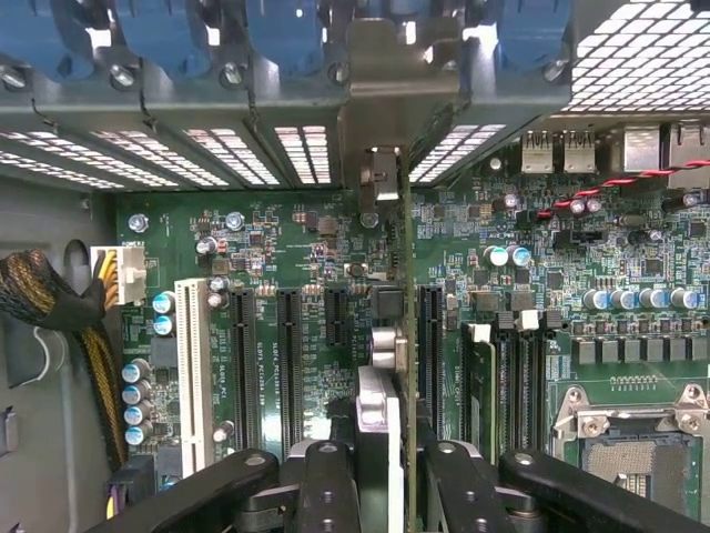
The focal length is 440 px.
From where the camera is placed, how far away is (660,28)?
9.7cm

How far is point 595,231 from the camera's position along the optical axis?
184 millimetres

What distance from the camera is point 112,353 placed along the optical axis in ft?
0.591

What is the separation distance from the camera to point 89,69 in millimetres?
78

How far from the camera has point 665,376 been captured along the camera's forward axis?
19.9 cm

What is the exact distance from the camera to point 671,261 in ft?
0.646

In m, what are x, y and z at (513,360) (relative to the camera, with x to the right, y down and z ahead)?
(0.071, 0.039, 0.194)

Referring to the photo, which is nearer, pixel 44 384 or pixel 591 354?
pixel 44 384

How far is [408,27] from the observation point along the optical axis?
0.253 feet

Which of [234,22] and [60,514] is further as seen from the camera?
[60,514]

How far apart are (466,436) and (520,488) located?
0.344 feet

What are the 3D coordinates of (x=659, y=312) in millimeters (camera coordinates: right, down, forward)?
(140, 19, 198)

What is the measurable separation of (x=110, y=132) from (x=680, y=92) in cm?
16.6

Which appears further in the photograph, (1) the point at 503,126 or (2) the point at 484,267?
(2) the point at 484,267

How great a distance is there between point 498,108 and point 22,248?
5.96 inches

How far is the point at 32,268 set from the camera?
12.4 cm

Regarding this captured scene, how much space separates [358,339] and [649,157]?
13.7cm
